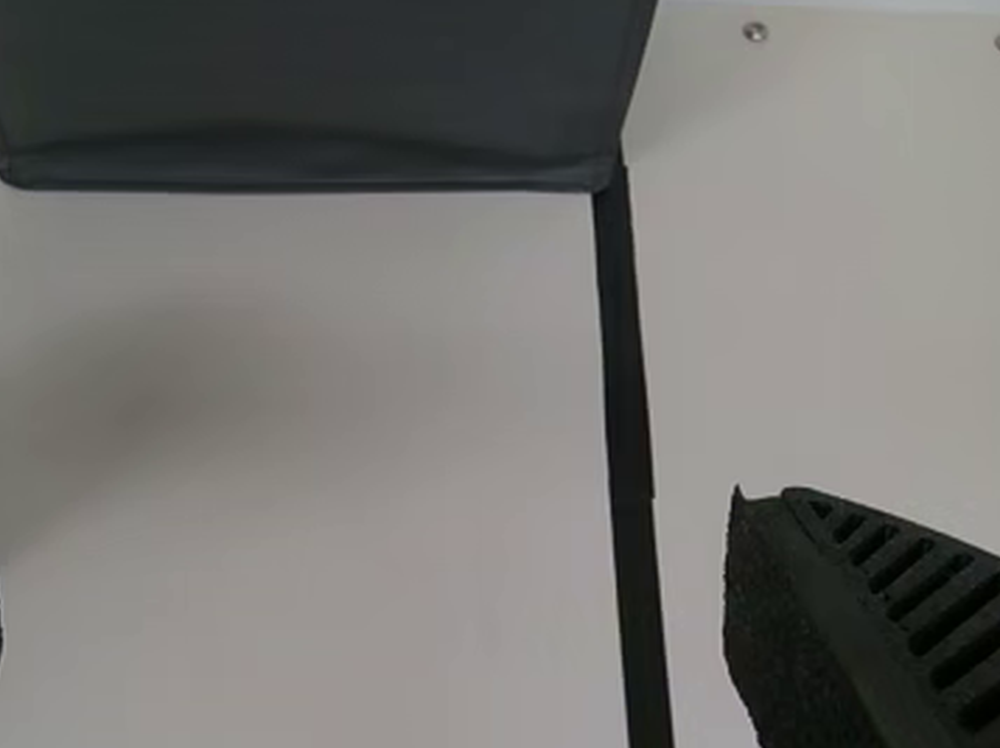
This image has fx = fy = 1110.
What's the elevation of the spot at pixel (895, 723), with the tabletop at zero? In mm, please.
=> roughly 351 mm
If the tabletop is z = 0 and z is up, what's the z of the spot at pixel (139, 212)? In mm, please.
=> roughly 0 mm
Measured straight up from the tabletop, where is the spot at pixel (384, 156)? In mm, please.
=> roughly 23 mm
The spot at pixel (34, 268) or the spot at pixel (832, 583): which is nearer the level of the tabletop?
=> the spot at pixel (34, 268)
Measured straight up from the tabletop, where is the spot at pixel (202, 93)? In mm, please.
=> roughly 65 mm
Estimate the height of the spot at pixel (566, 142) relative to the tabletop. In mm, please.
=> roughly 29 mm
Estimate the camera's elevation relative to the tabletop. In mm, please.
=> roughly 430 mm
